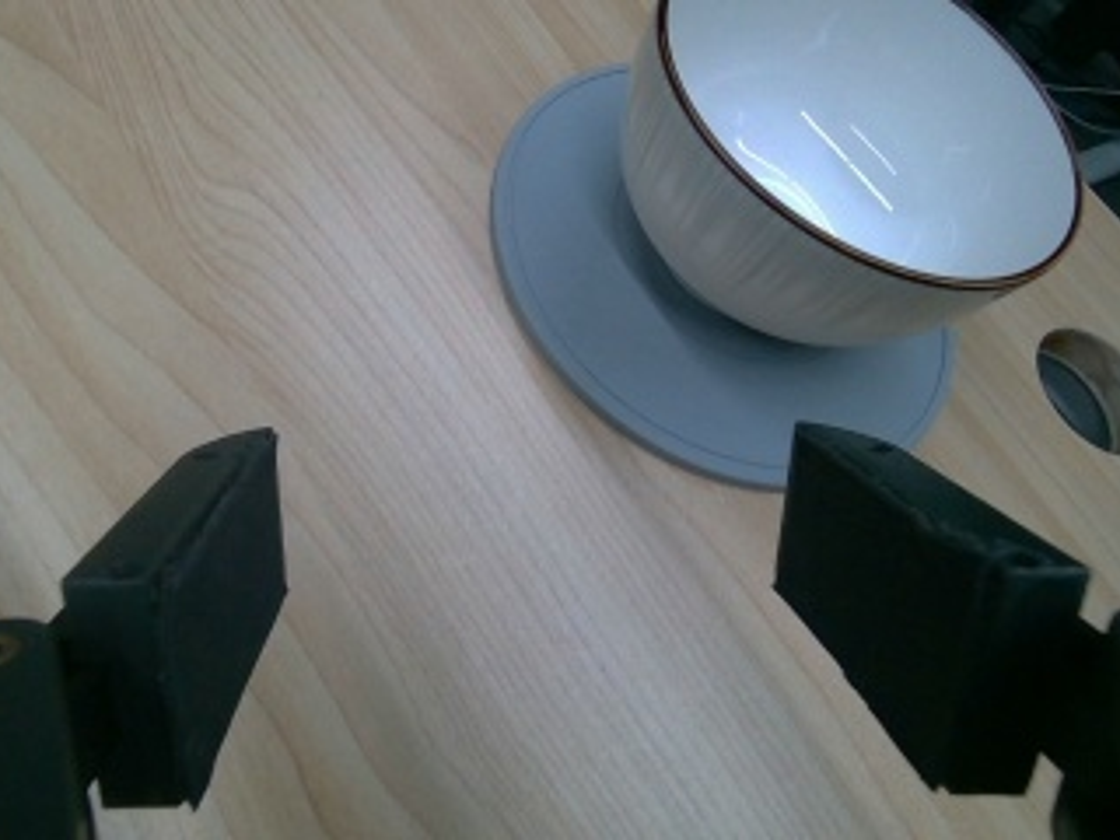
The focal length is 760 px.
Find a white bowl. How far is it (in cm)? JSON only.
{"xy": [824, 127], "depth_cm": 23.5}
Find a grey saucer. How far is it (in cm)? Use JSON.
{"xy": [698, 383], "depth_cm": 21.7}
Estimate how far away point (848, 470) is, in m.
0.08
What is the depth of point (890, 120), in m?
0.23
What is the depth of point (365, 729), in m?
0.16
